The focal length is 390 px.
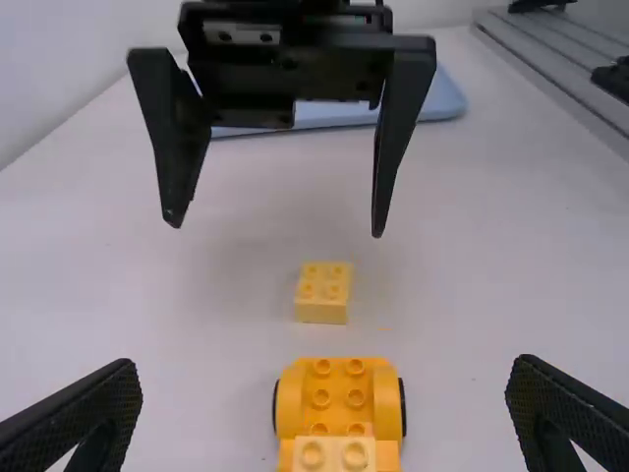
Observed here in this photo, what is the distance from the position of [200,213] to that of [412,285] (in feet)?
0.652

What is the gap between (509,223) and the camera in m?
0.298

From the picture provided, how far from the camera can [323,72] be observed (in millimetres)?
185

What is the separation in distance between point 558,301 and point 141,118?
54.5 cm

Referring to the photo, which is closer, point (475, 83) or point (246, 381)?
point (246, 381)

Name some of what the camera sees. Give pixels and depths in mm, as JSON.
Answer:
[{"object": "loose block", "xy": [323, 293], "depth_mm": 233}]

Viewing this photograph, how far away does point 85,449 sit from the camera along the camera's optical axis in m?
0.081

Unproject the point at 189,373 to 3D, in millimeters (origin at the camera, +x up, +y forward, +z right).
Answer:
(-77, 220, -77)

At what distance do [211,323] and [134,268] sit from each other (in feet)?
0.303

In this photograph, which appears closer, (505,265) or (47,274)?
(505,265)

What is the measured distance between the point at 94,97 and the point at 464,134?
619 millimetres

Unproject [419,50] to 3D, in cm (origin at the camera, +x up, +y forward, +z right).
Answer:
(8.3, 16.7, 4.2)

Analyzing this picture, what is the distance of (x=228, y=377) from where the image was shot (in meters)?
0.217

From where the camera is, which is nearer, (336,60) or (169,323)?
(336,60)

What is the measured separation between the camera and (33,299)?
0.913ft

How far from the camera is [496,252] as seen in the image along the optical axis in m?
0.276

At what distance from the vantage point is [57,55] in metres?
0.585

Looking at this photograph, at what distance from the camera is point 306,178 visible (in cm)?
37.5
